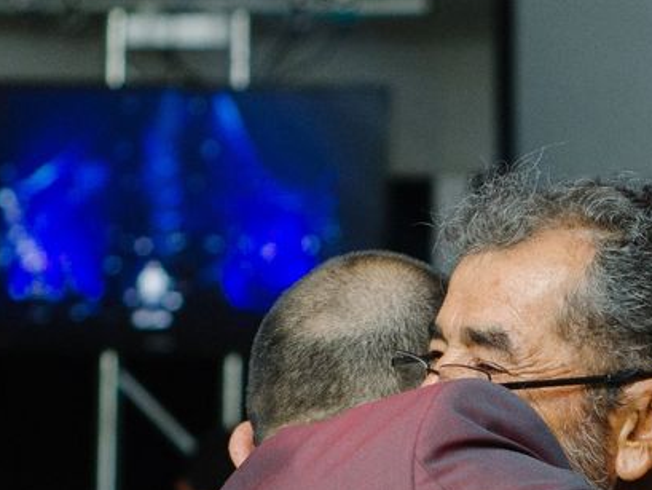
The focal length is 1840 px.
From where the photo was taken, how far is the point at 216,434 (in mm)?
3616

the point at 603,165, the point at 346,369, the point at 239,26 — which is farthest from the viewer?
the point at 239,26

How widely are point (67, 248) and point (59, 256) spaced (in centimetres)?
3

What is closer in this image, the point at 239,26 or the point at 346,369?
the point at 346,369

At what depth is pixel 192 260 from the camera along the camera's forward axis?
431 cm

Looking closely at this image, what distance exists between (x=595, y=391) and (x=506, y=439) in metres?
0.44

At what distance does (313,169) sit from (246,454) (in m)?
2.93

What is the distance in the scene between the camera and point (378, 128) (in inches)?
169

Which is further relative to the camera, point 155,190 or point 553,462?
point 155,190

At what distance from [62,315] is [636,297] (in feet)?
10.2

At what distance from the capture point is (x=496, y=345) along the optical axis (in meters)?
1.34

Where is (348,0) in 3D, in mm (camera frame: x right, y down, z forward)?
(55, -607, 4569)

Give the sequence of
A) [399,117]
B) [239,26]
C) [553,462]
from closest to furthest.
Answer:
[553,462], [239,26], [399,117]

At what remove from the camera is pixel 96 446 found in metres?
6.67

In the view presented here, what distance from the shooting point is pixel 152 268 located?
4323 millimetres

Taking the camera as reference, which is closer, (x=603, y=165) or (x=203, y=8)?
(x=603, y=165)

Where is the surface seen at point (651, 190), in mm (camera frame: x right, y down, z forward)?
(246, -41, 1388)

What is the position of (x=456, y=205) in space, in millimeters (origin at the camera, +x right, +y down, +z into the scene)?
(112, -34, 1571)

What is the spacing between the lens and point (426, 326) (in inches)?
55.7

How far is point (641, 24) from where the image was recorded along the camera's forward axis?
3.55 m

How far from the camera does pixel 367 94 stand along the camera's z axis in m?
4.31

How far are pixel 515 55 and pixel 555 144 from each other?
0.72 feet

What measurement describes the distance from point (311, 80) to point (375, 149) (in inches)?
90.3
